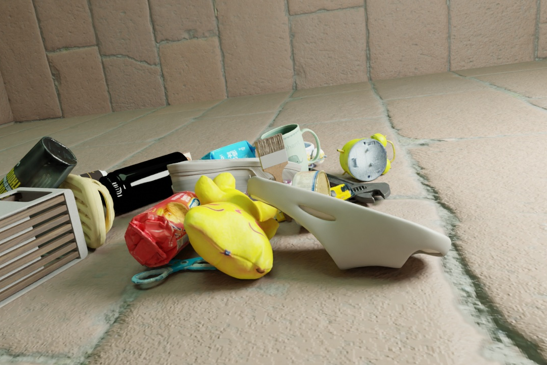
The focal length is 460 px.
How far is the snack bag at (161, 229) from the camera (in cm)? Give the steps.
Edges: (126, 245), (199, 204)
True size across the line of sight ≈ 12.3 cm
Apparent size = √((199 − 126)² + (245 − 204)²) = 84 px
Distance = focal length × true size / apparent size = 460 × 12.3 / 84 = 67.4 cm
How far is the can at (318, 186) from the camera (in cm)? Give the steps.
Edges: (319, 170), (319, 218)
True size across the line of sight ≈ 7.4 cm
Apparent size = 218 − 170 = 48 px
Distance = focal length × true size / apparent size = 460 × 7.4 / 48 = 70.9 cm
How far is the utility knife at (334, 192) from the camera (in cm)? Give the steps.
Edges: (274, 217), (351, 191)
True size across the line of sight ≈ 13.4 cm
Apparent size = √((351 − 274)² + (217 − 191)²) = 81 px
Distance = focal length × true size / apparent size = 460 × 13.4 / 81 = 76.1 cm
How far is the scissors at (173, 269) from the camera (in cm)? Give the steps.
Edges: (131, 281), (211, 264)
True size across the line of sight ≈ 11.4 cm
Apparent size = √((211 − 131)² + (281 − 264)²) = 82 px
Distance = focal length × true size / apparent size = 460 × 11.4 / 82 = 64.0 cm
